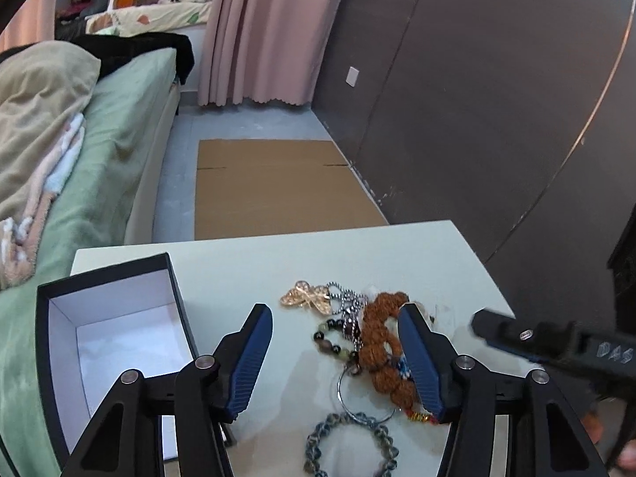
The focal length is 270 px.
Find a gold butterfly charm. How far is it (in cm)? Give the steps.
Pixel: (310, 294)
Edge pixels: (288, 291), (330, 302)
Size in the image = √((330 - 288)² + (302 - 291)²) = 43 px
Real size ≈ 3.5 cm
Depth = focal length · real size / size in the image = 270 · 3.5 / 43 = 22.0 cm
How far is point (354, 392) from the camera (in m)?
0.17
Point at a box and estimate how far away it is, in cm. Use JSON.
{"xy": [109, 321], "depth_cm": 14.5}
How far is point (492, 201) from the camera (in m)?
0.61
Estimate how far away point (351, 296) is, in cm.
22.8
